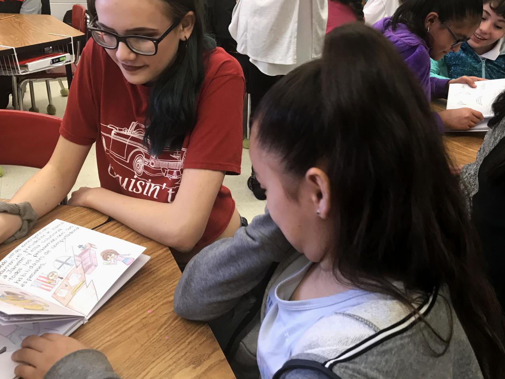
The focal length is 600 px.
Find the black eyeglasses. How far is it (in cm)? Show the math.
Pixel: (129, 40)
Edge pixels: (92, 37), (168, 34)
Apparent span = sqrt((168 - 92)^2 + (37 - 34)^2) = 76 px
Physical span: about 13.6 cm
Distance from the camera = focal length * physical span / apparent span = 600 * 13.6 / 76 = 107.4 cm
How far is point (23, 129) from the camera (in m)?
1.330
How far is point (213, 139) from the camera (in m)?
1.096
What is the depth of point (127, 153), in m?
1.170
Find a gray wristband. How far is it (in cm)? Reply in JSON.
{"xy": [13, 210], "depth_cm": 102.1}
